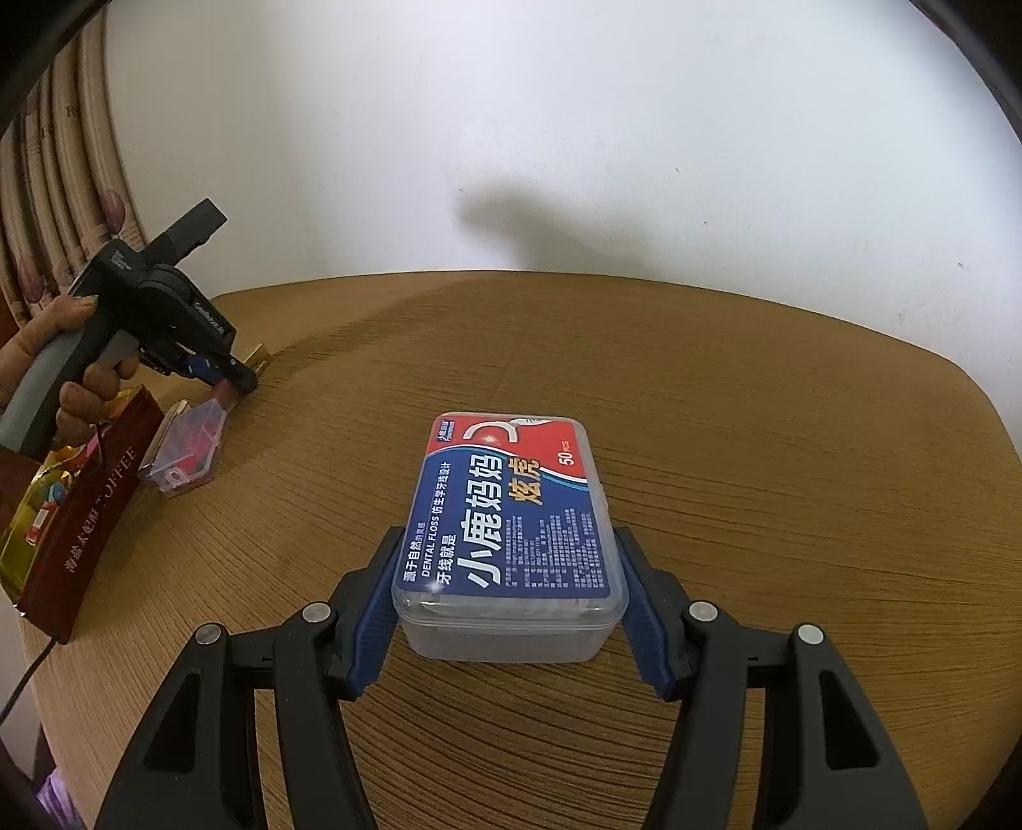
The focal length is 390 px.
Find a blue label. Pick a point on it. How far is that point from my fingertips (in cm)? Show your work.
Where the fingertips would meet: at (518, 543), depth ≈ 12.9 cm
Blue label: at (495, 525), depth ≈ 9.8 cm
Forward = object depth − fingertip depth = 9.8 − 12.9 = -3.1 cm
Right of the fingertips ≈ -0.6 cm
Down from the fingertips ≈ -1.4 cm
Distance = √(forward² + right² + down²) = √((-3.1)² + (-0.6)² + (-1.4)²) = 3.5 cm
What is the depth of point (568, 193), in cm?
30.7
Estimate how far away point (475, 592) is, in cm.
8.2
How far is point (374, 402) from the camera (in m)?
0.247
